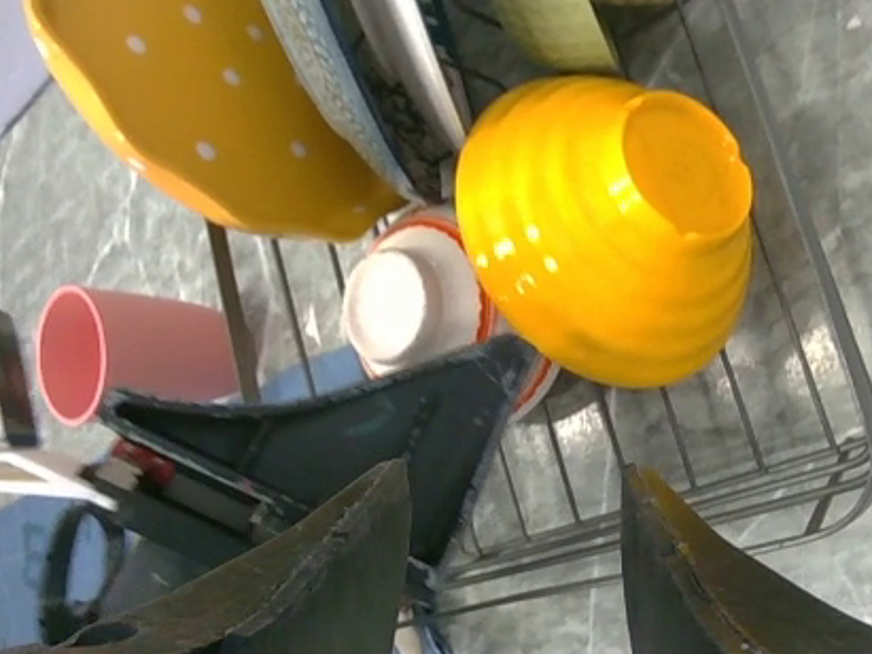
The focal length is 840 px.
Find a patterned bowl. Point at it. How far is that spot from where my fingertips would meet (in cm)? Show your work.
Where the fingertips would meet: at (510, 485), depth ≈ 14.9 cm
Patterned bowl: at (605, 243), depth ≈ 27.0 cm
Forward = object depth - fingertip depth = 27.0 - 14.9 = 12.1 cm
Right of the fingertips ≈ 2.6 cm
Down from the fingertips ≈ -6.3 cm
Straight-line distance = √(forward² + right² + down²) = √(12.1² + 2.6² + (-6.3)²) = 13.9 cm
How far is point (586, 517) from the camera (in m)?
0.400
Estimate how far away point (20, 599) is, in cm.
73.5
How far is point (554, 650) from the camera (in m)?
0.412
